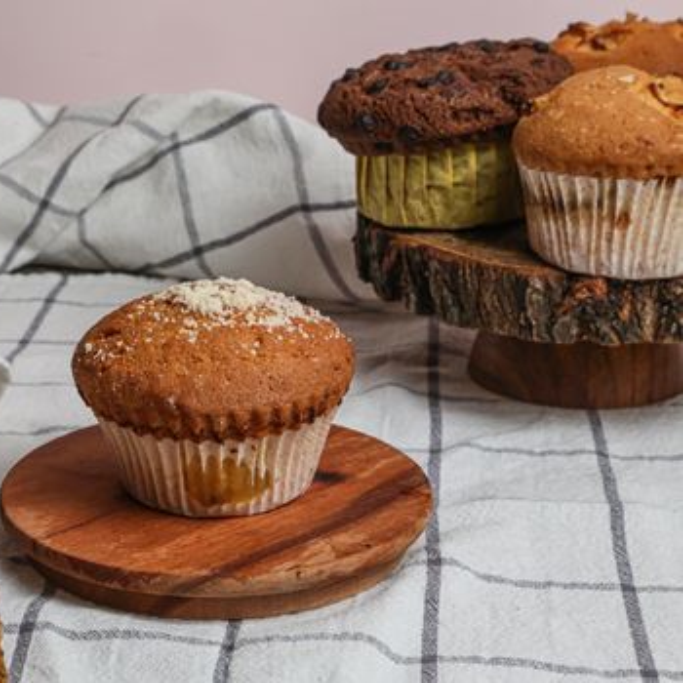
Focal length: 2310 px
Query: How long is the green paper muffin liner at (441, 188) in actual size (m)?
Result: 0.056 metres
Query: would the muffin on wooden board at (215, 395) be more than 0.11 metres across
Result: no
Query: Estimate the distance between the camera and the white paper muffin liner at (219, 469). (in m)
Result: 0.687 metres
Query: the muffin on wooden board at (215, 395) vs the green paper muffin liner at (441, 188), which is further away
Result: the green paper muffin liner
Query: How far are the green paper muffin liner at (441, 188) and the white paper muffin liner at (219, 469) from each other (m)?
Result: 0.169 metres
